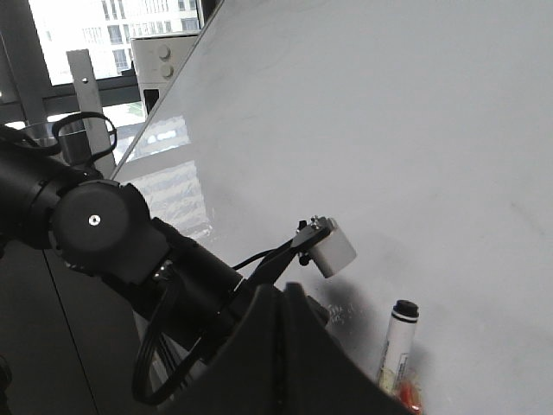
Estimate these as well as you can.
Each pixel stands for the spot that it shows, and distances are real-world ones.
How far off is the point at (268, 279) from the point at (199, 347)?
5.8 cm
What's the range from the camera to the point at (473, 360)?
26.8 cm
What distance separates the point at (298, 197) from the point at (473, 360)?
23.5 cm
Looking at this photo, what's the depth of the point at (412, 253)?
33.1 cm
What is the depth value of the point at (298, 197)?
45.3 cm
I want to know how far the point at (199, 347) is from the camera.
25.4 cm
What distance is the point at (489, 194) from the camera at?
31.0 cm
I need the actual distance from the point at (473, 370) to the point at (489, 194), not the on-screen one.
12.3 cm
